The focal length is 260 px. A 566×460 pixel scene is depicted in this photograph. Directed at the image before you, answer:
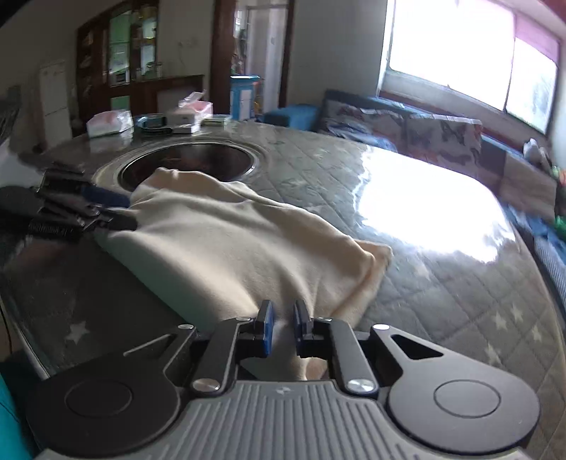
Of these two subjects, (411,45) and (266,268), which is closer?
(266,268)

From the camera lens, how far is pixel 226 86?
7.603 feet

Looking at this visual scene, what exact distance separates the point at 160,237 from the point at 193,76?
2.65 m

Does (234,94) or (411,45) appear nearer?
(411,45)

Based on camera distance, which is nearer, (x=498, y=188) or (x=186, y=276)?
(x=186, y=276)

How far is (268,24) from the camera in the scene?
3.12m

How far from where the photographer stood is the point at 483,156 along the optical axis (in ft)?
4.94

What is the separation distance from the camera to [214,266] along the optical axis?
0.17 m

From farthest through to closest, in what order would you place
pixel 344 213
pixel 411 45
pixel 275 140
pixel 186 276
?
pixel 411 45 > pixel 275 140 > pixel 344 213 > pixel 186 276

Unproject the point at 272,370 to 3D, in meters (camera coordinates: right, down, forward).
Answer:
(-0.005, 0.065, 0.128)

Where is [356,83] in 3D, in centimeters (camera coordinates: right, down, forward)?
(59.2, -131.6, 178.0)

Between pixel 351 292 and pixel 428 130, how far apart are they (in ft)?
6.31

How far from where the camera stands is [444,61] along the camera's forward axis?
1794 mm

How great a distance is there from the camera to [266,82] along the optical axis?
12.371 feet

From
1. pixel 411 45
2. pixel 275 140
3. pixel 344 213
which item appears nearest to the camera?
pixel 344 213

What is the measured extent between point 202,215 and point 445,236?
29.5 cm

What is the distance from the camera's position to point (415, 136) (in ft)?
5.34

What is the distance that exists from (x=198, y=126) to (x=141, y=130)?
0.15 metres

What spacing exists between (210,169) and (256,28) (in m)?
4.42

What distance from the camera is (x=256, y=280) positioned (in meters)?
0.17

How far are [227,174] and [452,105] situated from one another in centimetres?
269.6

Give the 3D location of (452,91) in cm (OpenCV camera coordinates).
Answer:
(168.3, -154.1, 187.4)

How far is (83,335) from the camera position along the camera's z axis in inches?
5.89
